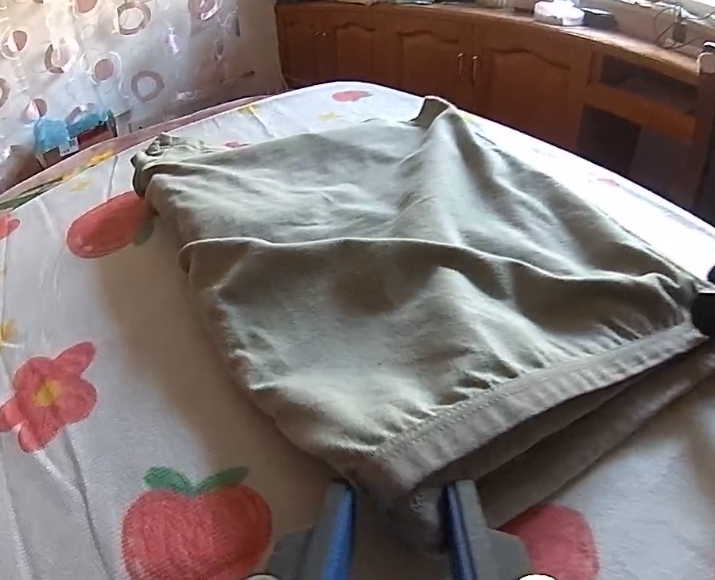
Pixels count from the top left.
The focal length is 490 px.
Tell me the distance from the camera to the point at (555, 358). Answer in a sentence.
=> In this image, the depth of the point at (555, 358) is roughly 15.5 centimeters.
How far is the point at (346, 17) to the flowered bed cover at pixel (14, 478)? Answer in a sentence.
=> The direct distance between the point at (346, 17) and the flowered bed cover at pixel (14, 478) works out to 188.3 centimeters.
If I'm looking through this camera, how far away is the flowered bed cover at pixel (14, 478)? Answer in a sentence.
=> The flowered bed cover at pixel (14, 478) has a depth from the camera of 14.4 centimeters.
